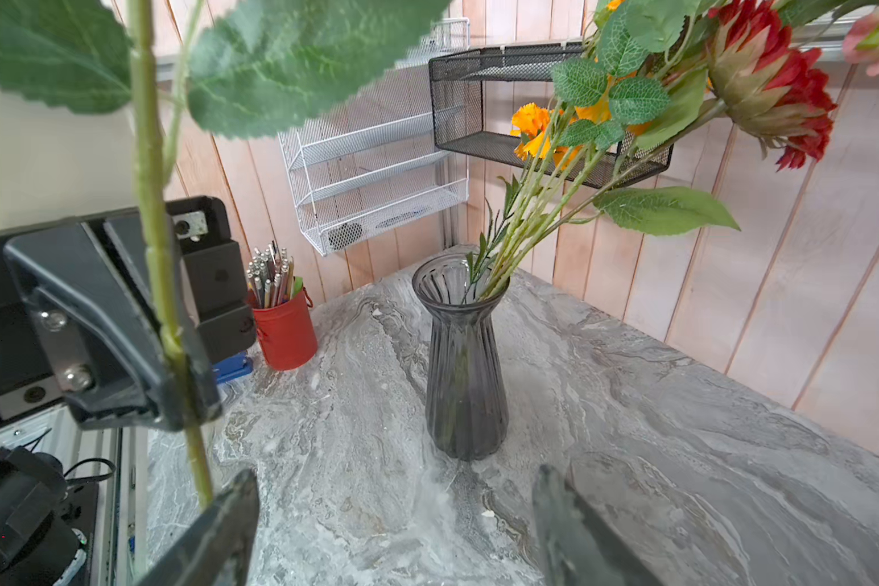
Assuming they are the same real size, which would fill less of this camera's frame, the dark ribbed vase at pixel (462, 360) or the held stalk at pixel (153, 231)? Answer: the dark ribbed vase
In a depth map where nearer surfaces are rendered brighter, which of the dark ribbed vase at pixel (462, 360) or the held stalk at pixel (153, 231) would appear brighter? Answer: the held stalk
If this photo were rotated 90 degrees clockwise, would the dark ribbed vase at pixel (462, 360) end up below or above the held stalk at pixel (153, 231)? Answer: below
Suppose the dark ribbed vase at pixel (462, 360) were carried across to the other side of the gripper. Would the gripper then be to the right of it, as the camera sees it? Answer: yes
